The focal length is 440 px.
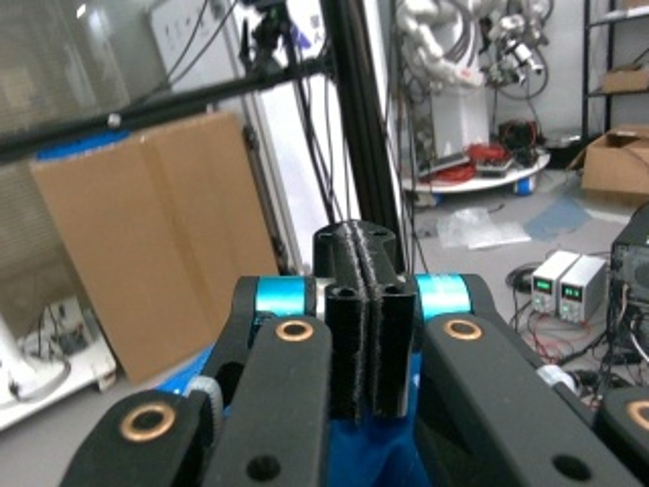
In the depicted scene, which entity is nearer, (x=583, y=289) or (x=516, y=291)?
(x=583, y=289)

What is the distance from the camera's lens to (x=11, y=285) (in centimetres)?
195.2

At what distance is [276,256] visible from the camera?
6.614 ft

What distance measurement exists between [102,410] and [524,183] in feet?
8.20

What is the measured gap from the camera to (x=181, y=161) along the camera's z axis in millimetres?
1632

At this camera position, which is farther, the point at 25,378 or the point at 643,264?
the point at 25,378

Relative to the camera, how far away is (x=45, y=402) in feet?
5.26

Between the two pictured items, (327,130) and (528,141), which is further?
(528,141)

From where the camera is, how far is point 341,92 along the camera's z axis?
116.7cm

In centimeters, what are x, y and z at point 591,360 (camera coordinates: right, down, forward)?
(81.1, 35.6, 137.5)

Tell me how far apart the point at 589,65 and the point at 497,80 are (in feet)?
1.81

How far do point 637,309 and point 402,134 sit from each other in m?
1.85

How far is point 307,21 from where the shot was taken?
1.52 m

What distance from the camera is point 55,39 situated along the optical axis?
6.532 feet

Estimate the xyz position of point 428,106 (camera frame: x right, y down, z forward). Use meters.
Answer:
(0.677, -0.893, 2.905)

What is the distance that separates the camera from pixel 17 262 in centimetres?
195.0

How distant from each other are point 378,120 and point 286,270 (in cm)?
100.2
